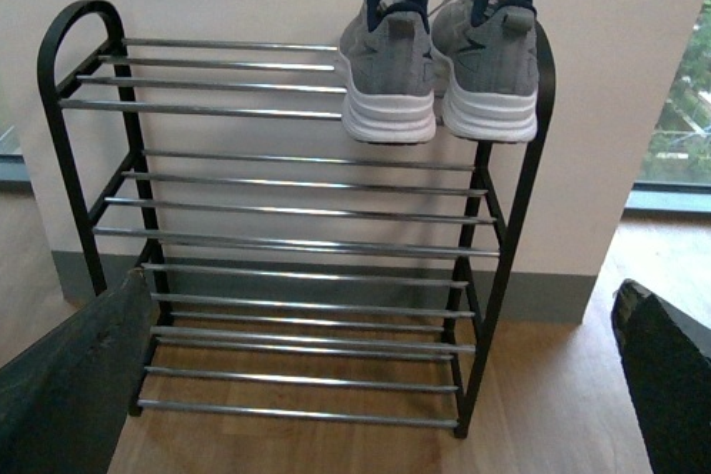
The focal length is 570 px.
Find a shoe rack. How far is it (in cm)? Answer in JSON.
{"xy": [379, 323], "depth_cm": 92.6}
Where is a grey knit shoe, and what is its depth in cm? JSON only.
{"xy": [386, 44], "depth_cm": 45.9}
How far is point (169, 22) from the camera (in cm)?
67.7
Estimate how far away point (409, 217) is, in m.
0.808
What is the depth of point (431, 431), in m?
0.781
